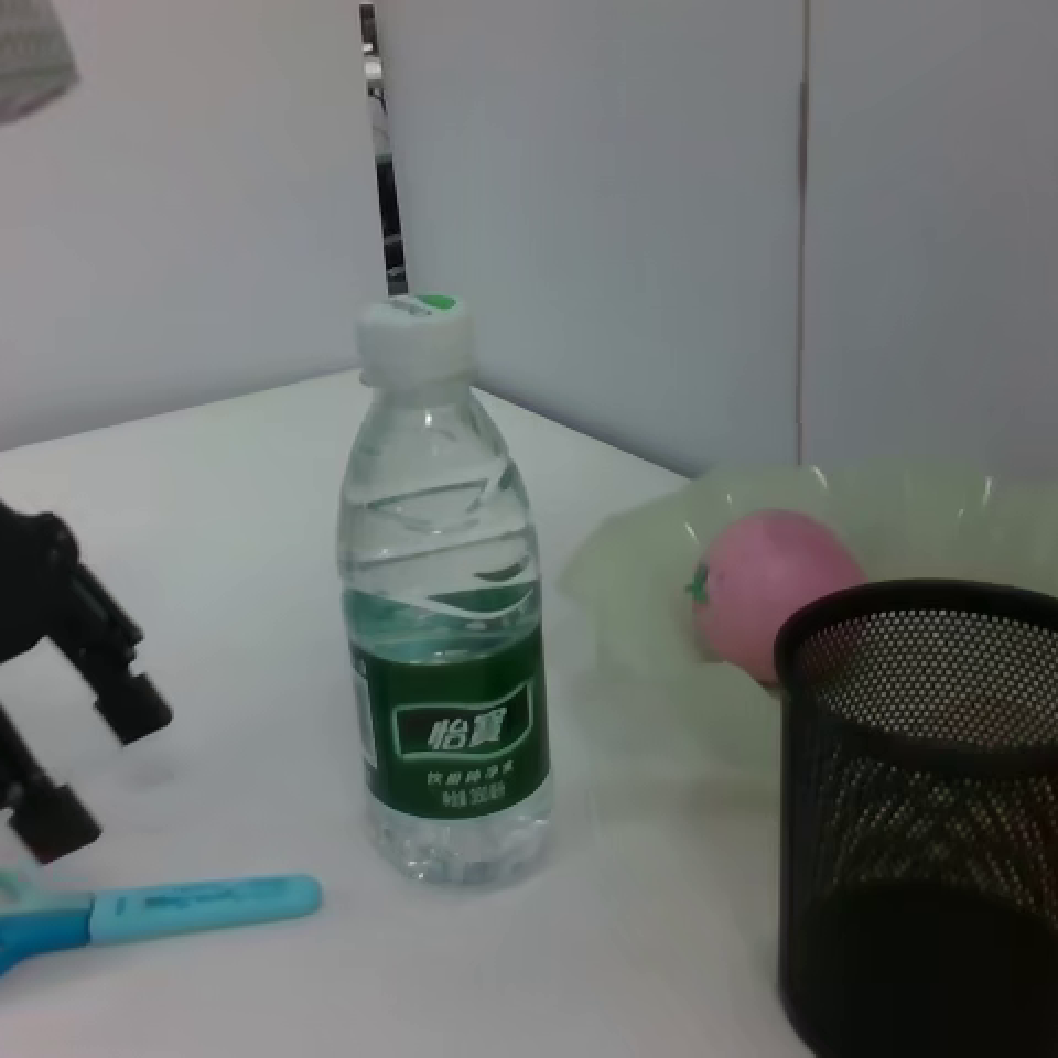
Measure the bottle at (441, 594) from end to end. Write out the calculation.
Actual span ≈ 18.1 cm
Endpoints: (416, 295), (465, 881)
Span in pixels = √((465 - 416)² + (881 - 295)²) = 588 px
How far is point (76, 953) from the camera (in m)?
0.401
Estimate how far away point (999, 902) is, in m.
0.296
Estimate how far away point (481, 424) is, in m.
0.372
